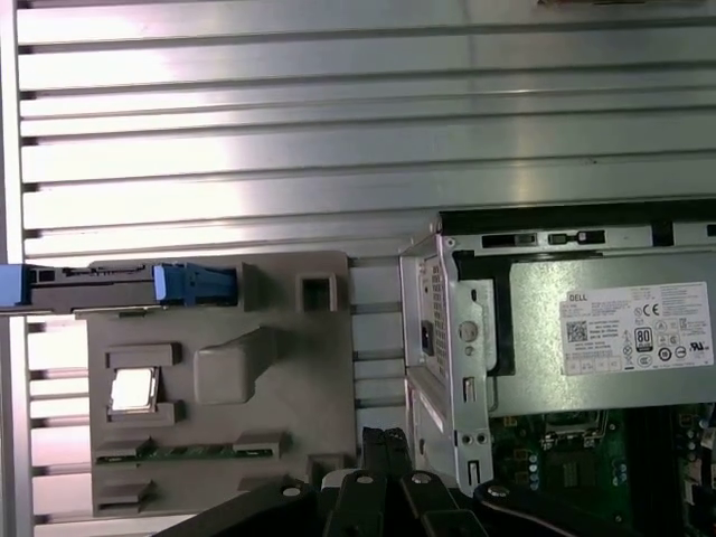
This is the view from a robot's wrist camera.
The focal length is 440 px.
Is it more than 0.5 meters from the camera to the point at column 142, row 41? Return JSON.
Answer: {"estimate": false}
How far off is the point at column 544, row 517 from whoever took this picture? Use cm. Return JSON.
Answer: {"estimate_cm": 9.7}
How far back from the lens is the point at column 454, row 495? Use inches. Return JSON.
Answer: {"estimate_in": 4.4}
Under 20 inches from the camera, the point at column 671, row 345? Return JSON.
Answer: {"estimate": true}
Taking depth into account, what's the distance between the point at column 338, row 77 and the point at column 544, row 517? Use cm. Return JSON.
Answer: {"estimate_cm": 36.5}
